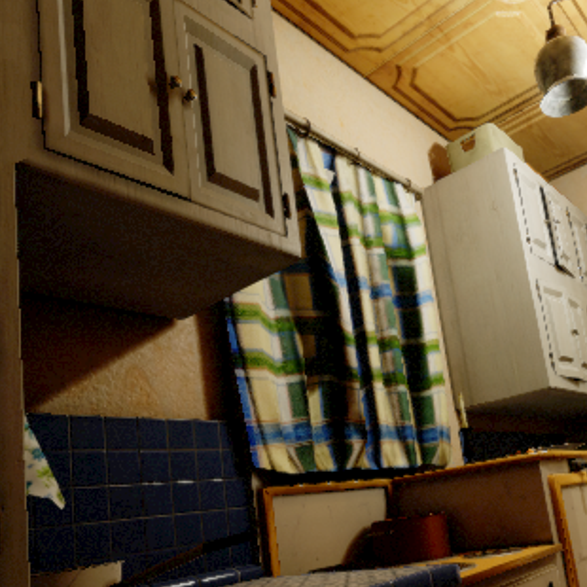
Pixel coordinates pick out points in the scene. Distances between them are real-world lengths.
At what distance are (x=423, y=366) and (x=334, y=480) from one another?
646 mm

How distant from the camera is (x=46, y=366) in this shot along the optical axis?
58.7 inches

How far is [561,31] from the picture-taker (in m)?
2.24

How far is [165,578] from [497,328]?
69.9 inches

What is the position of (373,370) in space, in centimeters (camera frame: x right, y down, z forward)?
(30, 29, 222)

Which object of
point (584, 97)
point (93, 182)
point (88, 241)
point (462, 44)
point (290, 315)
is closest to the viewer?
point (93, 182)

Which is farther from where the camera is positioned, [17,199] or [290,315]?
[290,315]

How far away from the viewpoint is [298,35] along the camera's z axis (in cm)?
274

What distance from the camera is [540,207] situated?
2.89m

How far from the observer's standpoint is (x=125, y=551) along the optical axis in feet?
4.61

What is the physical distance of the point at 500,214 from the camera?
2.72m

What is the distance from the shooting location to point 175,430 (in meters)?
1.62

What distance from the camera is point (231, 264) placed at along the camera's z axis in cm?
146

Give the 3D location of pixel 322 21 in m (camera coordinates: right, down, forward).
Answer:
(0.15, -1.08, 2.72)

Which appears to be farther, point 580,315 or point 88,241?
point 580,315

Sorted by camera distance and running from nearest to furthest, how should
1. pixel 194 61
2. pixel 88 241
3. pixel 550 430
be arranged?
pixel 88 241 → pixel 194 61 → pixel 550 430

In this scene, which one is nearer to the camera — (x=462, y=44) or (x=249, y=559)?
(x=249, y=559)

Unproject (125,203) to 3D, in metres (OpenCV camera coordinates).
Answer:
(-0.29, -0.15, 1.18)

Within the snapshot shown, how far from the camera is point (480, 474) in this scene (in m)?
1.86

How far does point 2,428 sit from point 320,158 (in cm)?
175

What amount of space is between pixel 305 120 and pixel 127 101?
120 cm

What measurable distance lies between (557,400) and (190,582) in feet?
6.56

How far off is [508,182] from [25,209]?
7.00 feet
